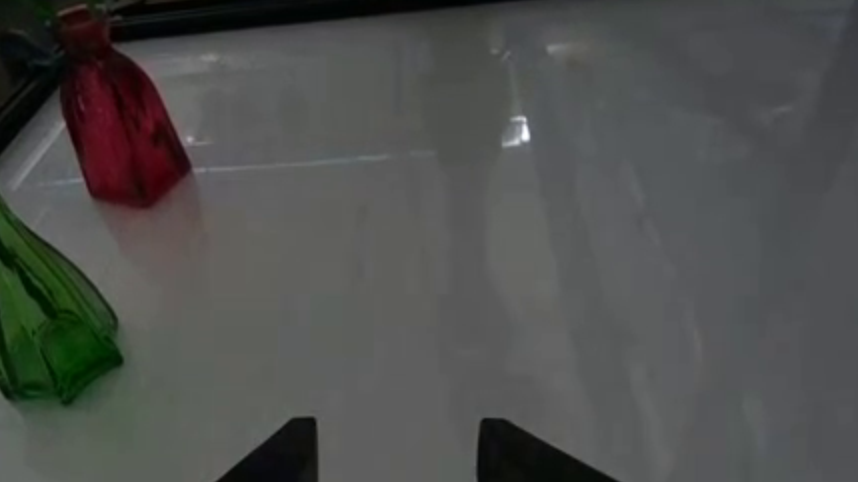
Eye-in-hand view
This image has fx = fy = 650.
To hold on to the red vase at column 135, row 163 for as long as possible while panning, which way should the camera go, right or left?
Left
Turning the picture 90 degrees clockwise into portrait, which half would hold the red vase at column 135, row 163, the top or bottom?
Top
